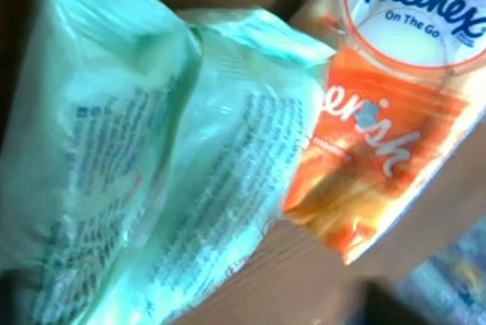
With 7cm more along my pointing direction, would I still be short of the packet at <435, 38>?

Nope

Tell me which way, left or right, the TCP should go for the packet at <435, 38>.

My answer: right.

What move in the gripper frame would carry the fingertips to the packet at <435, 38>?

Move 5.8cm right, 4.1cm up and 4.1cm forward.

